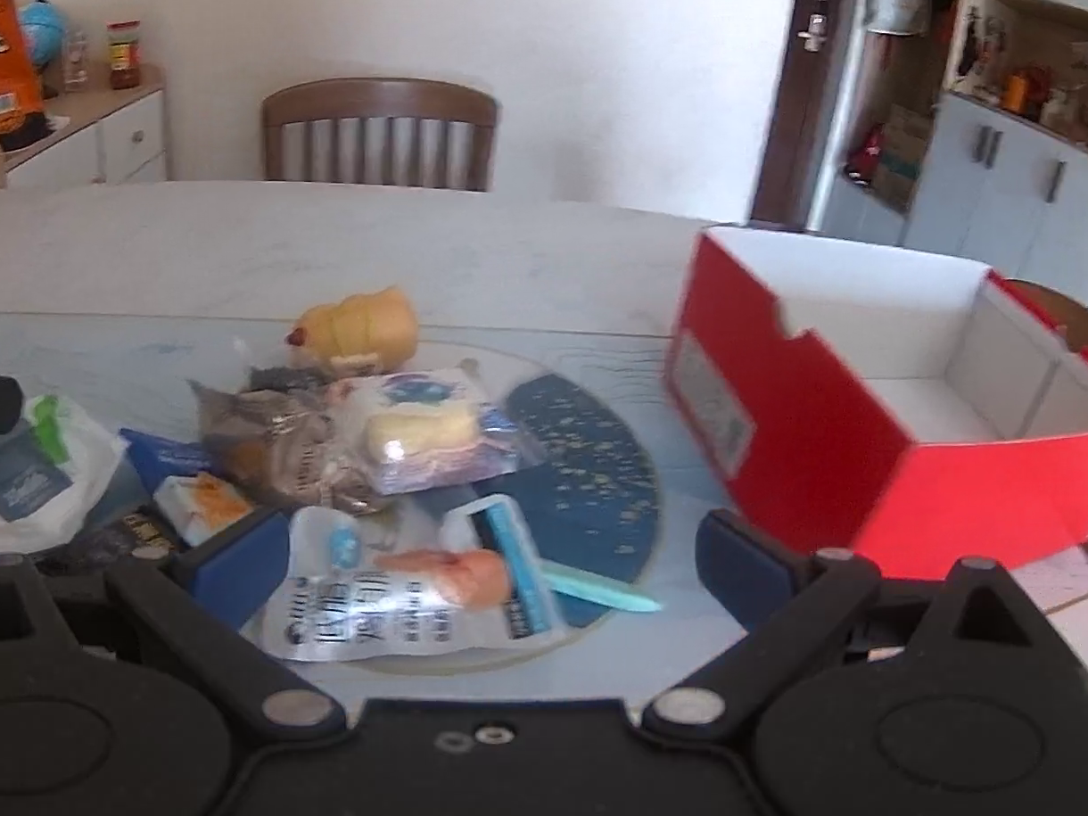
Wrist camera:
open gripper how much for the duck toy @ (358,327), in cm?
3.9 cm
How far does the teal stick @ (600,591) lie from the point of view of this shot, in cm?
26.7 cm
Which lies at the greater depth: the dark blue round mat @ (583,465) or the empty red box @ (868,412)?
the dark blue round mat
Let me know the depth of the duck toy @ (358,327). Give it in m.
0.370 m
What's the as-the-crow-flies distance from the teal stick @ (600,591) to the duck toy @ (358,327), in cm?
19.7 cm
